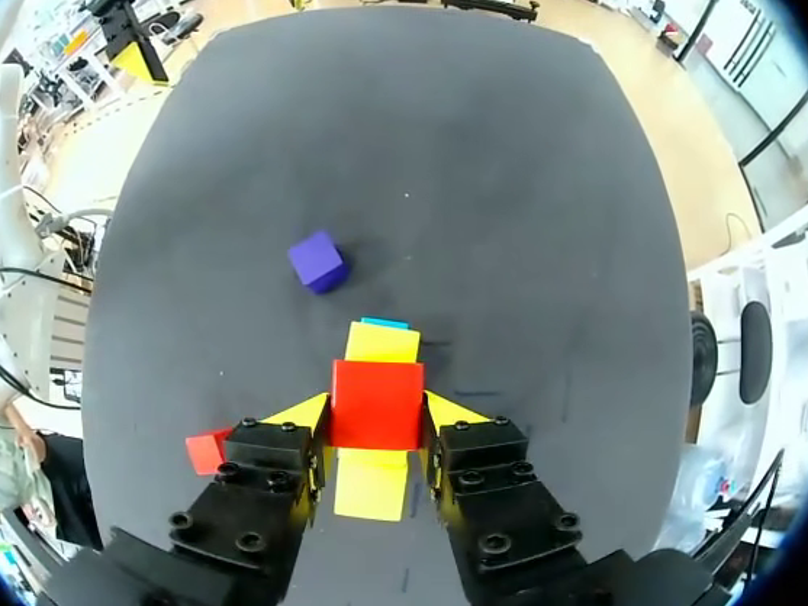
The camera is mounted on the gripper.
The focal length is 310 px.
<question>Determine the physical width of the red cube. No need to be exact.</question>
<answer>3 centimeters, roughly.</answer>
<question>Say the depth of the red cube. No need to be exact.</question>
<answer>Estimated at 10 centimeters.</answer>
